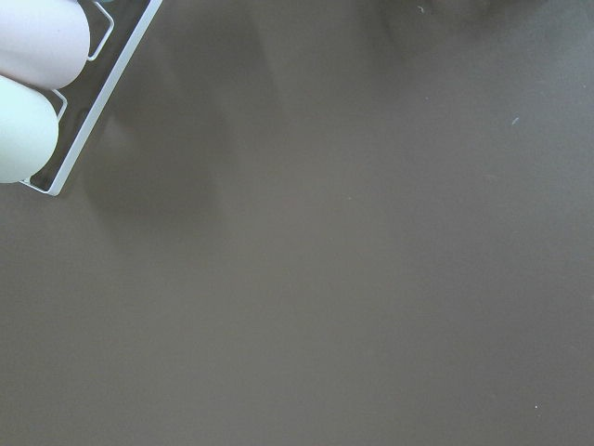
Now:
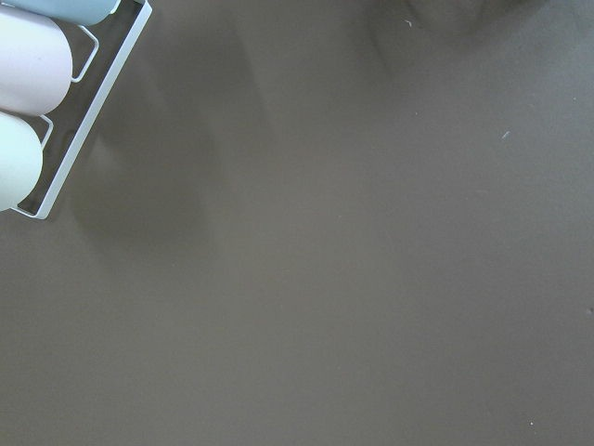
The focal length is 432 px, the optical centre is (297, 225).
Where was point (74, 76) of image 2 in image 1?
[90, 54]
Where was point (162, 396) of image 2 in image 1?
[170, 372]
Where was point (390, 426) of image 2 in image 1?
[395, 406]
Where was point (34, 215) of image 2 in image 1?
[46, 191]
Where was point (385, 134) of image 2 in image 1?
[396, 117]
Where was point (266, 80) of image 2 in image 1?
[279, 62]
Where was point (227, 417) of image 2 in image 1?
[234, 394]
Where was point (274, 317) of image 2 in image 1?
[282, 296]
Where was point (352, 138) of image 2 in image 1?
[362, 121]
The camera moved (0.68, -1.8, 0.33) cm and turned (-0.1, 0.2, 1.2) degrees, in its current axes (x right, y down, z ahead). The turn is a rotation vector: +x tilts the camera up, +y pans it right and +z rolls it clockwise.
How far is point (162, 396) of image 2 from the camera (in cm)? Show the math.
In image 1: (170, 372)
Lens distortion: small
Corrected for the turn = (170, 372) rotated by (0.1, -0.2, -1.2) degrees = (172, 374)
Disparity in y = 374 − 396 = -22 px
Pixels from centre = 374 − 225 = 149 px
Depth = (focal length × move down − pixels from centre × move ahead) / disparity = (432 × (-1.8) − 149 × 0.33) / (-22) = (-777.6 − 49.17) / (-22) = -826.77 / (-22) = 37.6 cm
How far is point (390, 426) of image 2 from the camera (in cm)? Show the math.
In image 1: (395, 406)
Lens distortion: small
Corrected for the turn = (395, 406) rotated by (0.1, -0.2, -1.2) degrees = (397, 403)
Disparity in y = 403 − 426 = -23 px
Pixels from centre = 403 − 225 = 178 px
Depth = (focal length × move down − pixels from centre × move ahead) / disparity = (432 × (-1.8) − 178 × 0.33) / (-23) = (-777.6 − 58.74) / (-23) = -836.34 / (-23) = 36.4 cm
